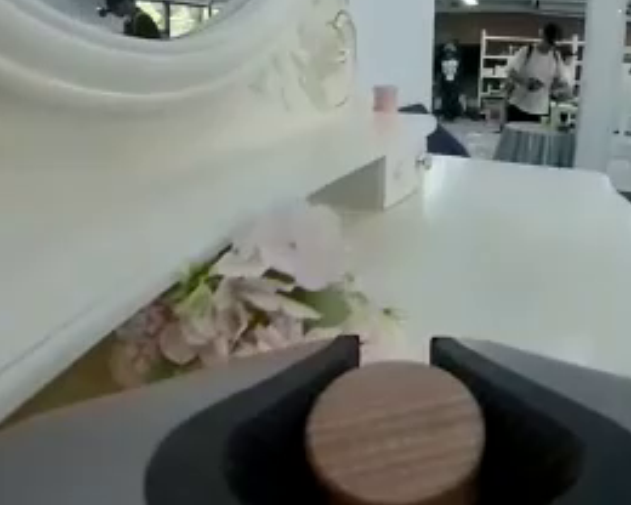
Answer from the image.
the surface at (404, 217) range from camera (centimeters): 39.8
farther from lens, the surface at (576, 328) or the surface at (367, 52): surface at (367, 52)
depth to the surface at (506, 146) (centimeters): 258.7
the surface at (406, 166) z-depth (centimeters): 42.7
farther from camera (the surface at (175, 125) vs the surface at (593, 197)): surface at (593, 197)
